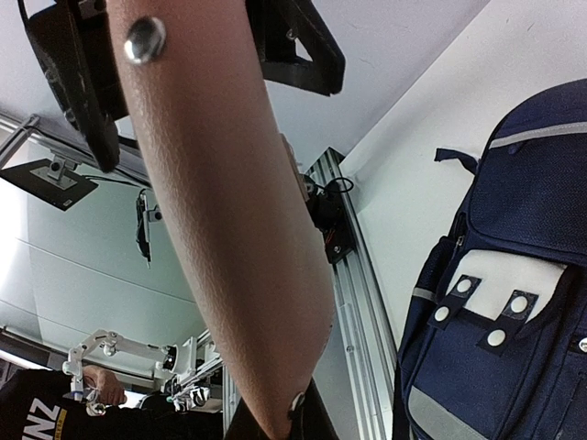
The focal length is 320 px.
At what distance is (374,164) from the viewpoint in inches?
25.45

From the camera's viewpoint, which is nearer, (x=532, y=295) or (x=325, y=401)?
(x=532, y=295)

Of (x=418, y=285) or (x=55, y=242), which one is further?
(x=55, y=242)

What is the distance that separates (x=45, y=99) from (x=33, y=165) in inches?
7.42

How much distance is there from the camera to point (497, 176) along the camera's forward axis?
0.257m

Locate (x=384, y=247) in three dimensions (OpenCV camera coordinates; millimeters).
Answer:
(172, 46, 538)

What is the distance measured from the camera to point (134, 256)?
1.621 meters

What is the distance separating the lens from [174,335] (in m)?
2.312

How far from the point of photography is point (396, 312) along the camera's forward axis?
18.25 inches

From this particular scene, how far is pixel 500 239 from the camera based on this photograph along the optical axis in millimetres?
235

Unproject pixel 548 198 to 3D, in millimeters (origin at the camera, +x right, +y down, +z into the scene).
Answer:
(212, -18, 195)

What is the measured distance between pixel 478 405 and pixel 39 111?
0.951 metres

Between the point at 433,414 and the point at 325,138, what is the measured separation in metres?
0.638

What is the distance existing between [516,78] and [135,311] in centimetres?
237.0

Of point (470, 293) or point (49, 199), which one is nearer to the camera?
point (470, 293)

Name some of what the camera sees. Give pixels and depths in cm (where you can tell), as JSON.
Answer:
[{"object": "bag", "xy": [514, 293], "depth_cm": 20.3}, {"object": "binder", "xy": [229, 228]}]

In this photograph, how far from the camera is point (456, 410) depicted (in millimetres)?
214

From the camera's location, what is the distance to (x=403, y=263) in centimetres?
48.9
